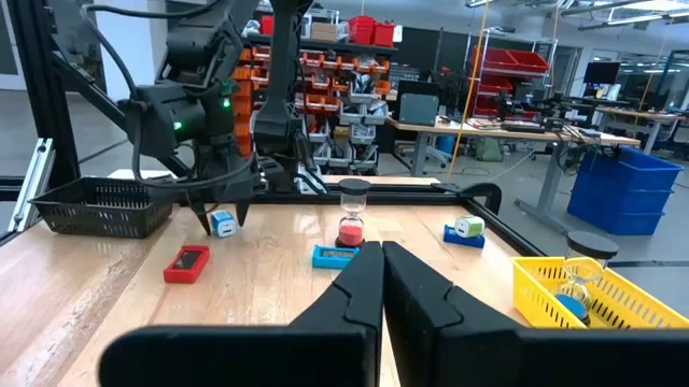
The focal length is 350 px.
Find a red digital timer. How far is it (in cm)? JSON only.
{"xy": [183, 272], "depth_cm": 40.5}
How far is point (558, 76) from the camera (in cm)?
447.8
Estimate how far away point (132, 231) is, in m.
0.486
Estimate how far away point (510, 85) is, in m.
3.553
